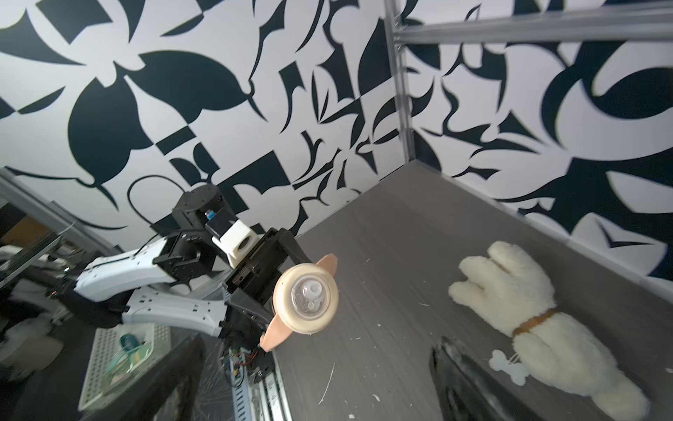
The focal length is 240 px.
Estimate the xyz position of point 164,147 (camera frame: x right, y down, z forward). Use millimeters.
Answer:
(-413, -157, 609)

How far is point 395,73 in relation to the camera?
77.6 cm

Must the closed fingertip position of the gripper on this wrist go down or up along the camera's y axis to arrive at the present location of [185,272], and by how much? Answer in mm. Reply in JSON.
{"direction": "down", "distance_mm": 46}

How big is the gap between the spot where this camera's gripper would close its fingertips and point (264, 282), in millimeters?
267

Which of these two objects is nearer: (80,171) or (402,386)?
(402,386)

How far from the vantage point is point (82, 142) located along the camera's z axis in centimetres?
53.9

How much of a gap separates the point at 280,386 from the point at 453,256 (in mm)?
520

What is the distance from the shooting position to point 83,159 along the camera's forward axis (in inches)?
21.79

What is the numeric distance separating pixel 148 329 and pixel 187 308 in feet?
1.408

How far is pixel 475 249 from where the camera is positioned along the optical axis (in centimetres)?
60.0

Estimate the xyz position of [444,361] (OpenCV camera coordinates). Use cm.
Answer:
(4.4, 5.0, 8.6)

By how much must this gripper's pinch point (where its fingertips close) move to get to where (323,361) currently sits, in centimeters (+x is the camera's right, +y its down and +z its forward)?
(-0.3, 27.9, 46.4)

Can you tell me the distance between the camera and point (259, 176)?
0.758 metres

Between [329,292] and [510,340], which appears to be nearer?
[329,292]

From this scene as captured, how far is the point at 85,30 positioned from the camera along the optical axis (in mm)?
461

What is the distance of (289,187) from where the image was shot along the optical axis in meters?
0.824

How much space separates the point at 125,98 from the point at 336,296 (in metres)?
0.638

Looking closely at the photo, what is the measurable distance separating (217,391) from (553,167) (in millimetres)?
937

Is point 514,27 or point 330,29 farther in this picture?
point 330,29

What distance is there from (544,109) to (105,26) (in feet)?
2.945

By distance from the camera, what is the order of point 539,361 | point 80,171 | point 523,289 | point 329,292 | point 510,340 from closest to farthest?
1. point 329,292
2. point 539,361
3. point 523,289
4. point 510,340
5. point 80,171

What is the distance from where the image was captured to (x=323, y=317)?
0.702 feet

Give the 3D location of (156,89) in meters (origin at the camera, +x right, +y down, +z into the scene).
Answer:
(-0.390, -0.267, 0.548)

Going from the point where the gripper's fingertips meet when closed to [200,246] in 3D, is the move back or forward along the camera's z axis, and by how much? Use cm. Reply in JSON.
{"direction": "forward", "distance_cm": 29.3}

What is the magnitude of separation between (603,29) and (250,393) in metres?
0.904

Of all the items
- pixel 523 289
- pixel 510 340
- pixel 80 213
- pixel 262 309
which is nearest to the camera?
pixel 262 309

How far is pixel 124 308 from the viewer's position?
18.92 inches
